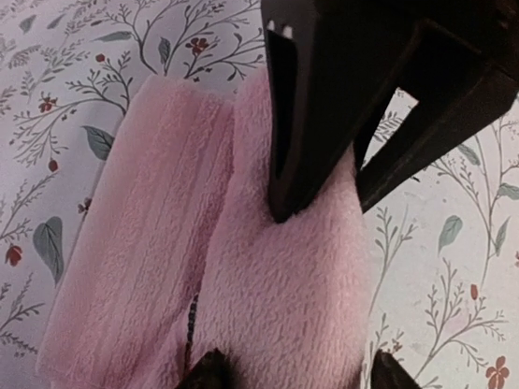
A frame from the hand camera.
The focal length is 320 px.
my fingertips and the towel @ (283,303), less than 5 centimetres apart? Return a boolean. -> True
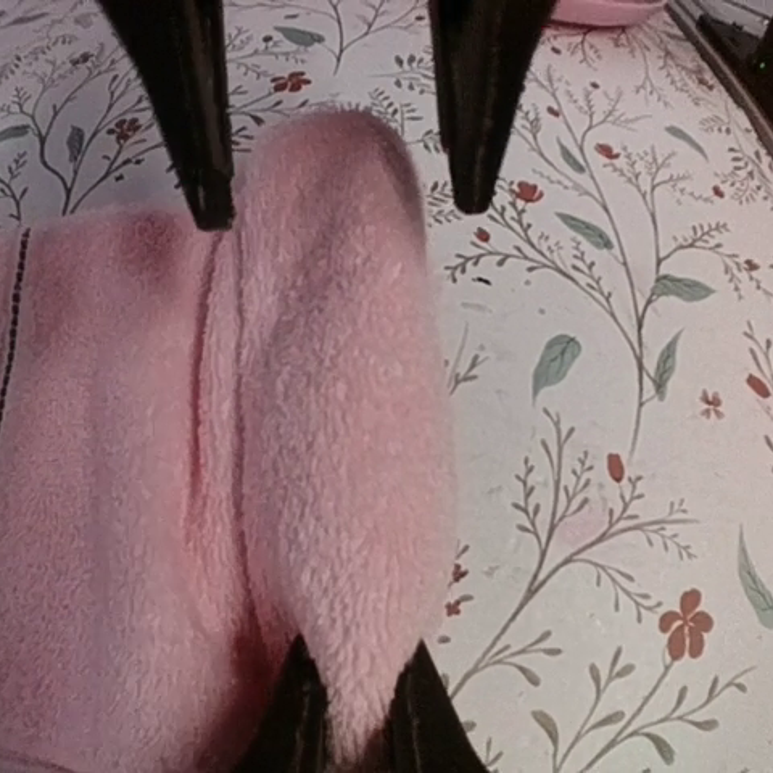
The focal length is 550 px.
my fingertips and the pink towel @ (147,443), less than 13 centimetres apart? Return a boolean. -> True
